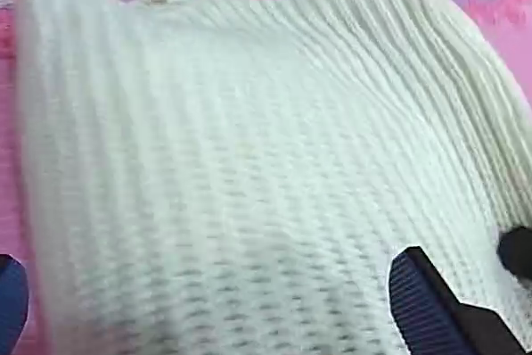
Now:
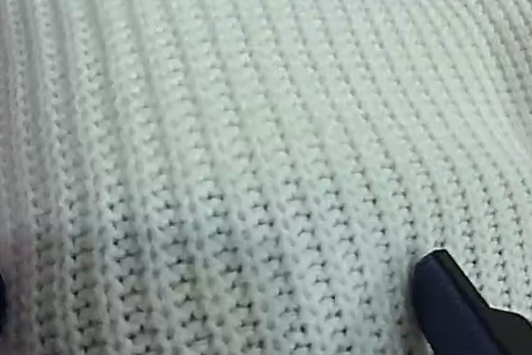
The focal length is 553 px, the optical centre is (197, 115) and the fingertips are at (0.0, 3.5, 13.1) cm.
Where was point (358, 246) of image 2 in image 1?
[332, 295]
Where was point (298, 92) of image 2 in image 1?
[281, 176]
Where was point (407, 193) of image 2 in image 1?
[368, 256]
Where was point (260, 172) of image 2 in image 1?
[255, 243]
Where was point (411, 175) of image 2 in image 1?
[369, 243]
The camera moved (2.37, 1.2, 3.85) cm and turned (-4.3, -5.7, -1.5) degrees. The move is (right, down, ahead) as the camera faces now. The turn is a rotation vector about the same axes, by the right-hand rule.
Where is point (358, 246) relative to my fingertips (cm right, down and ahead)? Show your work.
Match in image 1: (332, 295)
Lens distortion: too large to triangulate
Estimated depth: about 11.9 cm
Right of the camera: about 3.7 cm
Down from the camera: about 3.0 cm
From the fingertips = (right, down, depth) - fingertips = (3.7, 3.0, 11.9) - (0.0, 3.5, 13.1) = (3.7, -0.5, -1.2) cm
Between the fingers? maybe
